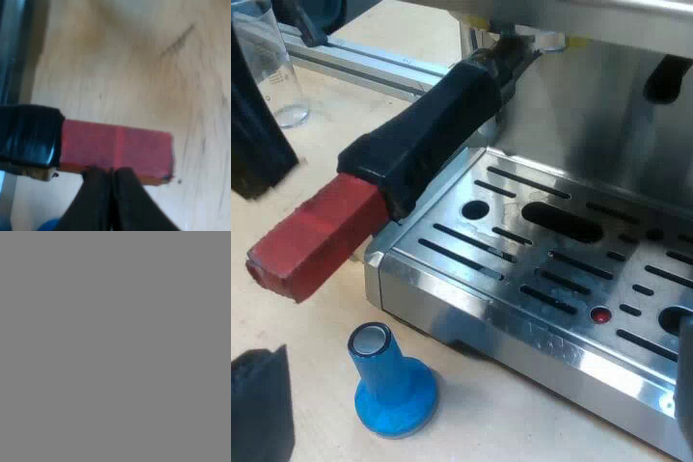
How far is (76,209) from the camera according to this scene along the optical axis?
0.077 m

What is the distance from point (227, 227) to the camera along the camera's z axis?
32.6 centimetres

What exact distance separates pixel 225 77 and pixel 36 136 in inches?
11.67

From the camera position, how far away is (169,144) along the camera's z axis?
0.439 feet

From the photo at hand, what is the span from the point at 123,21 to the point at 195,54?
3.45 inches

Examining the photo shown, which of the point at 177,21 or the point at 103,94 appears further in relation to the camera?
the point at 177,21

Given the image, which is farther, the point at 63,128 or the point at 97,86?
the point at 97,86

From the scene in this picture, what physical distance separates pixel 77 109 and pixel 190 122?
11.6 centimetres

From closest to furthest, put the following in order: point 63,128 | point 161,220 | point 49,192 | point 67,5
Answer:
point 161,220
point 63,128
point 49,192
point 67,5

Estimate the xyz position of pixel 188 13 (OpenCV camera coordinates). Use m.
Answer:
(0.083, -0.117, 0.401)

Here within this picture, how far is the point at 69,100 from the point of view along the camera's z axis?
34.4 cm

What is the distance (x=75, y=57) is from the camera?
36.1 cm

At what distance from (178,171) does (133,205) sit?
26.5 centimetres

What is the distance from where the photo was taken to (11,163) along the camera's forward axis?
125 millimetres

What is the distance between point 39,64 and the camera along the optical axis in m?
0.352

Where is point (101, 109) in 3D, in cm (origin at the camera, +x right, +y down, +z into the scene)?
(-1.5, -0.6, 34.6)

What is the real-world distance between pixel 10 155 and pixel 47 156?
0.014 metres

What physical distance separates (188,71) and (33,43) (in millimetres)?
167

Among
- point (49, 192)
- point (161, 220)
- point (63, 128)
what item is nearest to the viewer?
point (161, 220)

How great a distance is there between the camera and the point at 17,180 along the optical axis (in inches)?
12.18

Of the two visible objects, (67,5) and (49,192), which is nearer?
(49,192)

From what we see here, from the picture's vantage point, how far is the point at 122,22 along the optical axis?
38.4 centimetres

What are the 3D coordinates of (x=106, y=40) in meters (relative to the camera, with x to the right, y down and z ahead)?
(-0.010, -0.081, 0.373)
